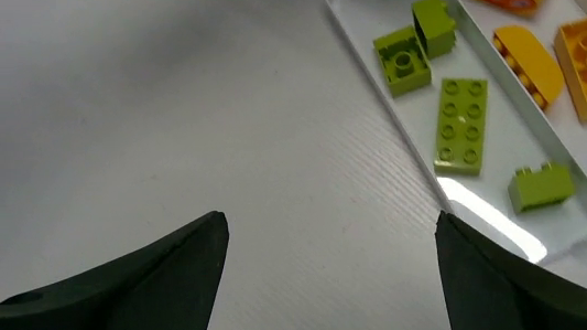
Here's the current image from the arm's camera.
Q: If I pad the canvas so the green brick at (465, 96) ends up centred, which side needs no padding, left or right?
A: left
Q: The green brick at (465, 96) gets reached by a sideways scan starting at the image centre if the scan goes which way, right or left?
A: right
